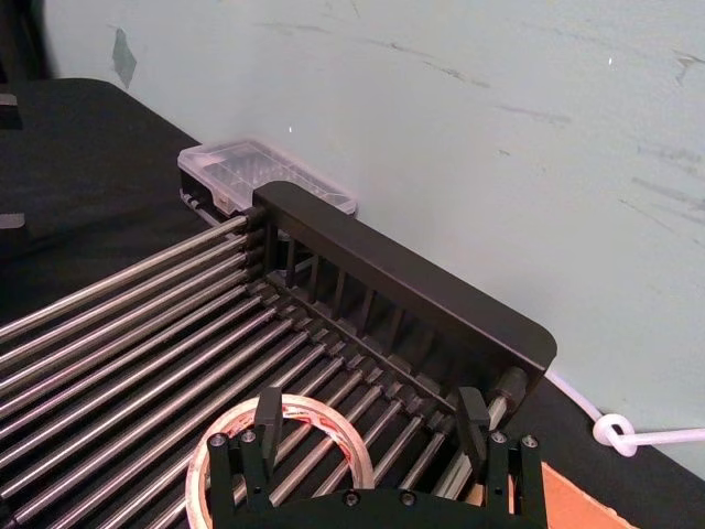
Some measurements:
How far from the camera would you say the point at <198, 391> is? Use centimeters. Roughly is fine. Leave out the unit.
26
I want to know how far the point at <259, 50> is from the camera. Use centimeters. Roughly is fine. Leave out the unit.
41
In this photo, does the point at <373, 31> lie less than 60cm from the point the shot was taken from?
yes
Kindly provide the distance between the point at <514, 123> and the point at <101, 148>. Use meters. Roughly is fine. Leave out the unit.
0.45
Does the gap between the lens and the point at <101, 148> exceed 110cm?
no
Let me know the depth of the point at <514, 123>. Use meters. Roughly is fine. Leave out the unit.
0.27
